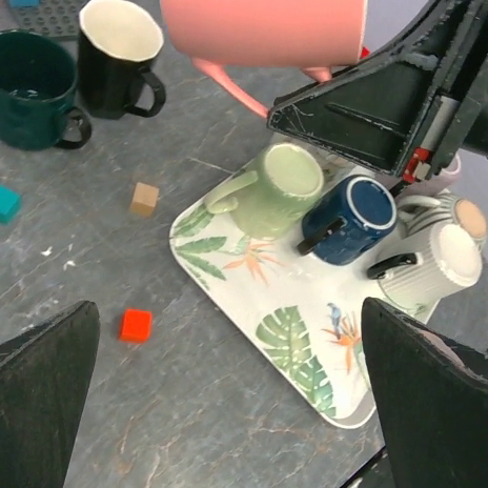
Vertical direction only, in the image: which way is the pink mug located at (303, 34) from the blue mug located at (352, 218), up or down?
Answer: up
i need to know: does the pink mug located at (303, 34) go farther from the camera or closer to the camera when it's moved to the blue mug located at (352, 218)?
Answer: farther
Quick one: is the gripper right or left of the pink mug located at (303, 34) in the frame?
Answer: left
Is the blue mug located at (352, 218) right or left of the gripper's fingertips from this viewpoint?
Answer: right
